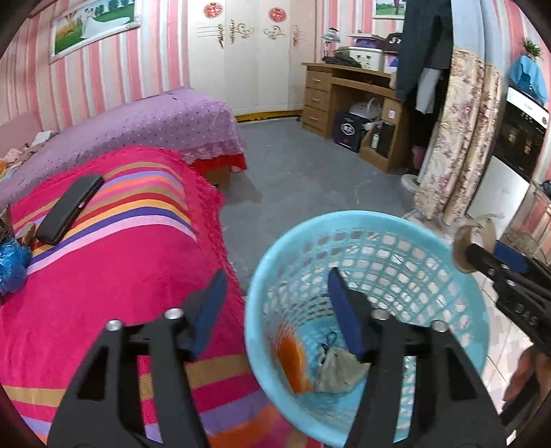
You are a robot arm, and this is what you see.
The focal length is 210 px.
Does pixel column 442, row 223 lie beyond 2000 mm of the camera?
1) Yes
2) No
2
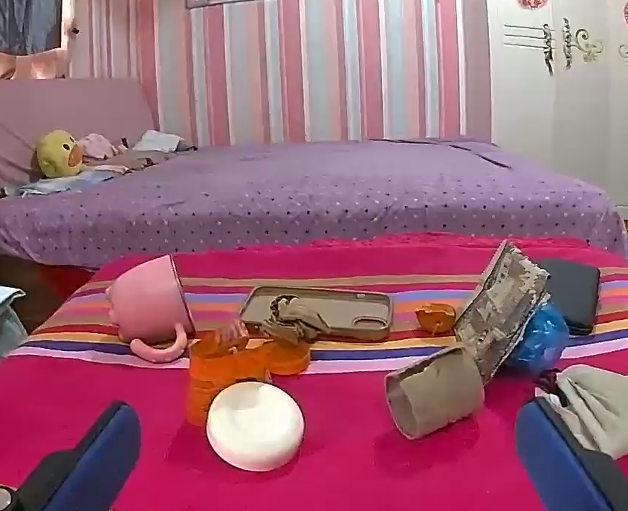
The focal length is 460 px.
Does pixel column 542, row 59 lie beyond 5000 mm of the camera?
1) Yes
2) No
2
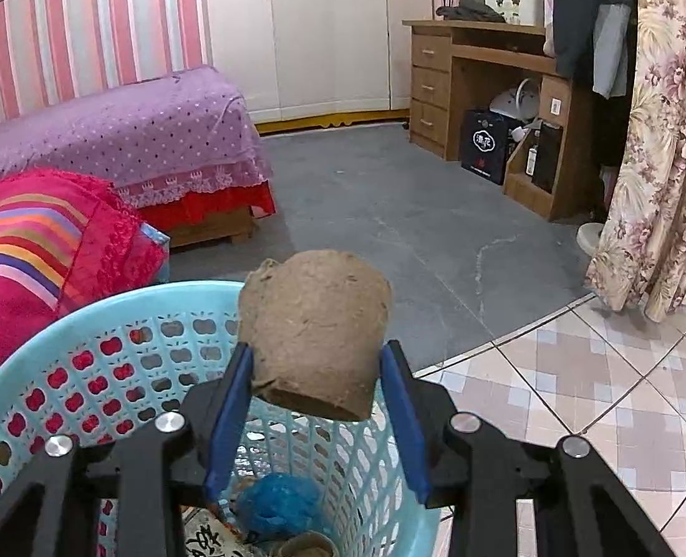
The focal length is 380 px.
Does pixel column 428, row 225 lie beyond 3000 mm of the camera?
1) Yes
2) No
2
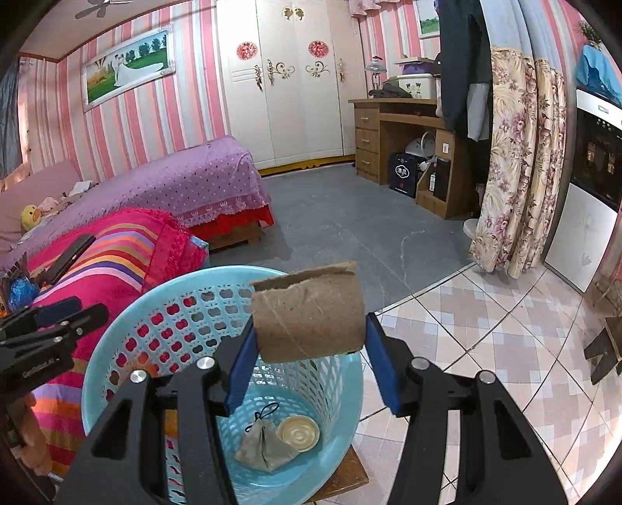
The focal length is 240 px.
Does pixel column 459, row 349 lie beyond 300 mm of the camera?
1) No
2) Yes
2
